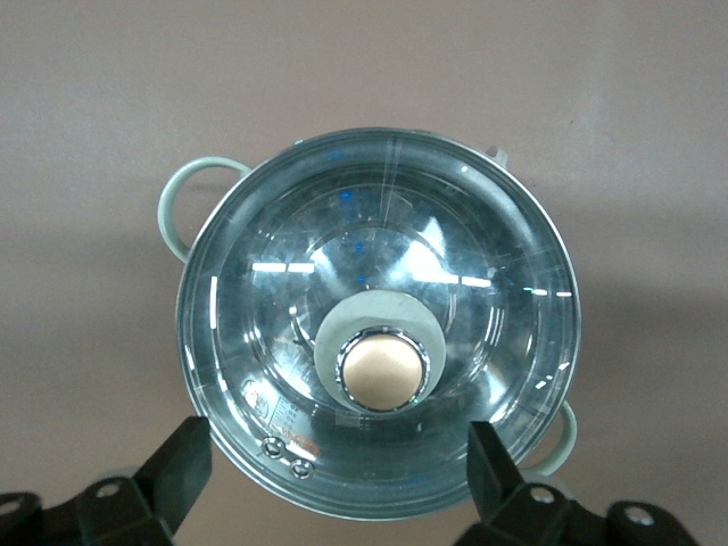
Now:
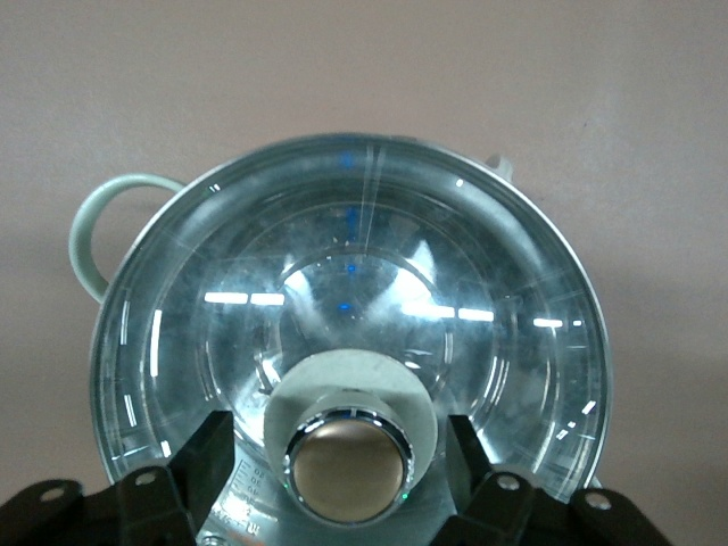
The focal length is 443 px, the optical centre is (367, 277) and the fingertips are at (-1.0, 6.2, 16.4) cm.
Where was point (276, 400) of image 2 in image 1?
[326, 328]
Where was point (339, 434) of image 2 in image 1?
[376, 345]
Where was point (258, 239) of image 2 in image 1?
[295, 215]
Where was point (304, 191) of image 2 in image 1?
[335, 175]
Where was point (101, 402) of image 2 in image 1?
[183, 346]
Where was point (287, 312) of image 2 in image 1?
[318, 276]
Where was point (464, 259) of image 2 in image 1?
[467, 233]
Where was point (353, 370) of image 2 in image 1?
[383, 305]
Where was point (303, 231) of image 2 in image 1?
[333, 208]
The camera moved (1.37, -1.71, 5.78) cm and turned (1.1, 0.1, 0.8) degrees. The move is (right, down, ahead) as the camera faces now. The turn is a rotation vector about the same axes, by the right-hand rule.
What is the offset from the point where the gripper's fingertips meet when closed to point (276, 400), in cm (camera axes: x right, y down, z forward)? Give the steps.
Match in image 1: (326, 328)
Lens distortion: small
With the camera's turn undone = (326, 328) rotated by (-1.1, -0.1, -0.8) degrees = (326, 337)
Parallax in y = 337 - 400 = -63 px
Pixels from centre = 337 - 277 = 60 px
Depth = (focal length × move down - pixels from centre × move ahead) / parallax = (443 × (-1.71) - 60 × 5.78) / (-63) = (-757.53 - 346.8) / (-63) = -1104.33 / (-63) = 17.5 cm
Right of the camera = (x - centre x) × depth / focal length = (276 - 367) × 17.5 / 443 = -3.6 cm
Down from the camera = (y - centre y) × depth / focal length = (400 - 277) × 17.5 / 443 = 4.9 cm
From the fingertips = (right, down, depth) - fingertips = (-3.6, 4.9, 17.5) - (-1.0, 6.2, 16.4) = (-2.6, -1.3, 1.1) cm
Between the fingers? maybe
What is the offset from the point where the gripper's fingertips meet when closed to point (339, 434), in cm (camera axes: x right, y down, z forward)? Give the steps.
Match in image 1: (376, 345)
Lens distortion: small
With the camera's turn undone = (376, 345) rotated by (-1.1, -0.1, -0.8) degrees = (376, 354)
Parallax in y = 354 - 434 = -80 px
Pixels from centre = 354 - 277 = 77 px
Depth = (focal length × move down - pixels from centre × move ahead) / parallax = (443 × (-1.71) - 77 × 5.78) / (-80) = (-757.53 - 445.06) / (-80) = -1202.59 / (-80) = 15.0 cm
Right of the camera = (x - centre x) × depth / focal length = (339 - 367) × 15.0 / 443 = -0.9 cm
Down from the camera = (y - centre y) × depth / focal length = (434 - 277) × 15.0 / 443 = 5.3 cm
From the fingertips = (right, down, depth) - fingertips = (-0.9, 5.3, 15.0) - (-1.0, 6.2, 16.4) = (0.1, -0.9, -1.4) cm
Between the fingers? maybe
